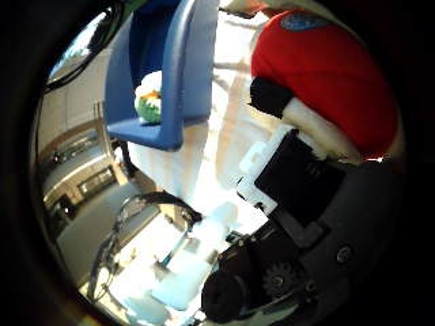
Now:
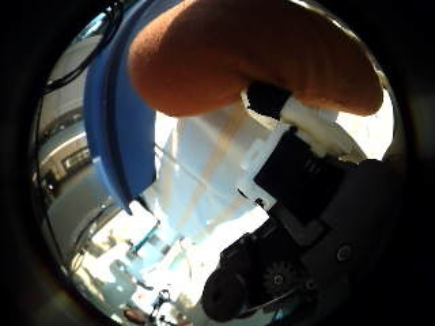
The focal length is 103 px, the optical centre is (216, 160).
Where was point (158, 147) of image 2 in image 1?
[220, 66]
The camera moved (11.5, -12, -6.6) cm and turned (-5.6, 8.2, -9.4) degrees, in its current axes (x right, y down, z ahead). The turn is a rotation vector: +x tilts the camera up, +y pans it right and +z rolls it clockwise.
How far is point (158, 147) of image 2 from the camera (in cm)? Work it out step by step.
In image 1: (220, 66)
Lens distortion: too large to triangulate
Estimated depth ≈ 16.6 cm
